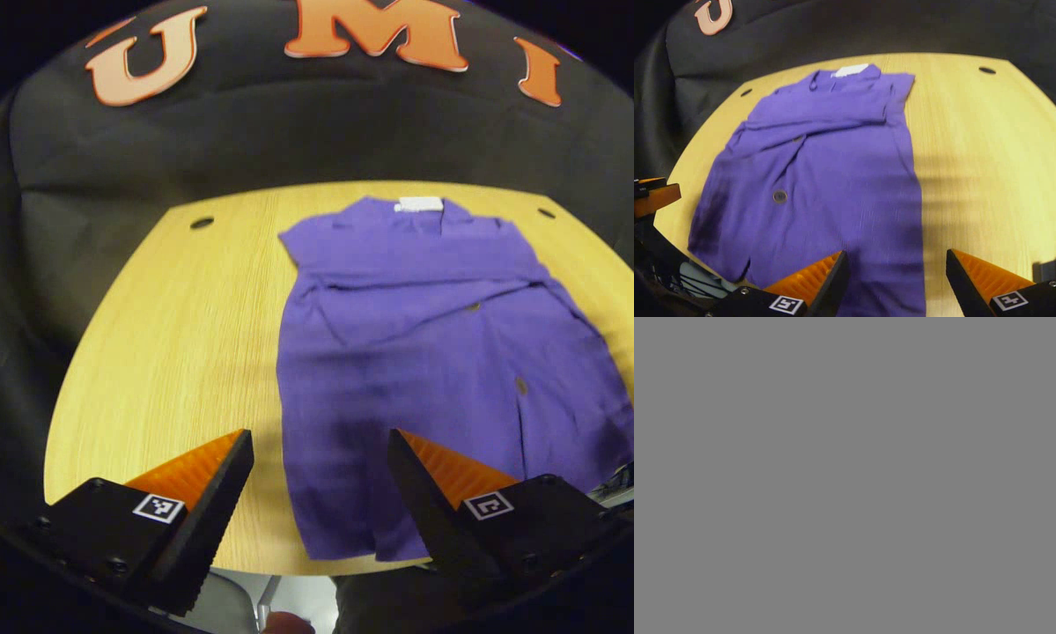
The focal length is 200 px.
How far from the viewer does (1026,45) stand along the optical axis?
0.35 meters

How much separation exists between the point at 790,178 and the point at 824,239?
0.11 metres

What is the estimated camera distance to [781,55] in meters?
0.65

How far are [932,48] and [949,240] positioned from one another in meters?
0.67

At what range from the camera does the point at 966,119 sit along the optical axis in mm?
301

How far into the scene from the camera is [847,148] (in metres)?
0.29

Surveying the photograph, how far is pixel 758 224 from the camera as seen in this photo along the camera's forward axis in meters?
0.24

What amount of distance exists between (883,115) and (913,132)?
0.06 metres

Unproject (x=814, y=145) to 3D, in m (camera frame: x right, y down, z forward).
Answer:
(-0.050, -0.024, 0.312)

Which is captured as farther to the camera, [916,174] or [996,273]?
[916,174]

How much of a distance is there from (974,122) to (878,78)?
0.27 m

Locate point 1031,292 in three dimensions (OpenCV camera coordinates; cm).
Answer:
(8.2, 7.2, 3.9)

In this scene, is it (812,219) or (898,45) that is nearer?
(812,219)

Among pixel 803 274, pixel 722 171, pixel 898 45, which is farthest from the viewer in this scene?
pixel 898 45

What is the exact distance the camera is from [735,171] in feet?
1.02

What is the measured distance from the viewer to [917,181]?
0.770 feet

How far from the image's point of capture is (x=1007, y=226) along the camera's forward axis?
0.16 meters

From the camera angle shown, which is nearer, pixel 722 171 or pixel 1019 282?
pixel 1019 282

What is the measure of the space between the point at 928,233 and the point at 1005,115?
1.011ft

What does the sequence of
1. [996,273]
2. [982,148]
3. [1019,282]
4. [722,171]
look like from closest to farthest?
[1019,282] → [996,273] → [982,148] → [722,171]

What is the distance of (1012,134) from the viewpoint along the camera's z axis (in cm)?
25.2

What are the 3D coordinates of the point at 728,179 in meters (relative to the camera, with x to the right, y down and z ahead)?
(-0.205, 0.036, 0.301)

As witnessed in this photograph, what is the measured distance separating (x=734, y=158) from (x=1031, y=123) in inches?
23.06
